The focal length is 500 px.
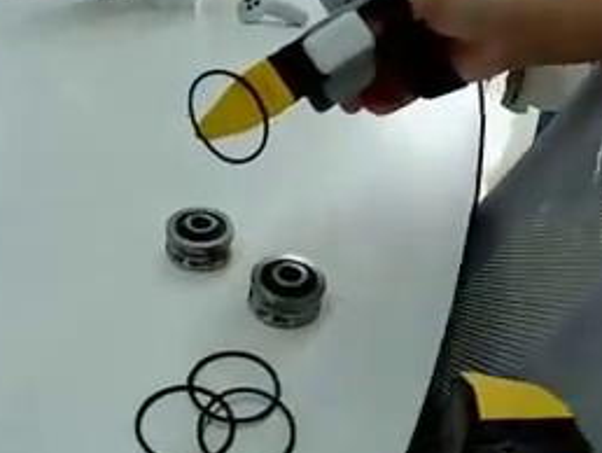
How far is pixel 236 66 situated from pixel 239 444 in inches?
19.81

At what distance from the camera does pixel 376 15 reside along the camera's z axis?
233mm

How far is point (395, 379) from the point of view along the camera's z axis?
0.244 m

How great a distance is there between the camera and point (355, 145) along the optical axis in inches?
17.87

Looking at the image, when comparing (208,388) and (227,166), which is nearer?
(208,388)

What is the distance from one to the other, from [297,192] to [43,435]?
251 millimetres

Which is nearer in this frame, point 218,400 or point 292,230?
point 218,400

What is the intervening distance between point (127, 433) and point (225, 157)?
0.252 meters

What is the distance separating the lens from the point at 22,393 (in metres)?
0.196

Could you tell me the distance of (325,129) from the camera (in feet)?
1.560

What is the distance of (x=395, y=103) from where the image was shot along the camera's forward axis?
11.62 inches

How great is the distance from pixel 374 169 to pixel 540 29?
193 mm

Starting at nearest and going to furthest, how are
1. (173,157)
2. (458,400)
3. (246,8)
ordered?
(458,400) < (173,157) < (246,8)

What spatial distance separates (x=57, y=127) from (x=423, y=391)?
38.0 centimetres

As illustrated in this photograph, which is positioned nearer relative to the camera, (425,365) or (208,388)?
(208,388)

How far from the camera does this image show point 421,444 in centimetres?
22.9

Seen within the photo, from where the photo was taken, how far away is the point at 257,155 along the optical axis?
414 mm

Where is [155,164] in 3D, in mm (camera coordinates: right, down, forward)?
(-117, -49, 382)

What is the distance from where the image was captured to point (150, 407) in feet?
0.683

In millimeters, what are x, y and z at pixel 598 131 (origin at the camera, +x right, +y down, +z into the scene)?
(211, -57, 294)

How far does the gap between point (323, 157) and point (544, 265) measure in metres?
0.212

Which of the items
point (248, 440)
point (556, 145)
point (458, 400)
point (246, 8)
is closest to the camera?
point (458, 400)

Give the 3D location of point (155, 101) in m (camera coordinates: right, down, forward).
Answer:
(-0.151, -0.129, 0.483)
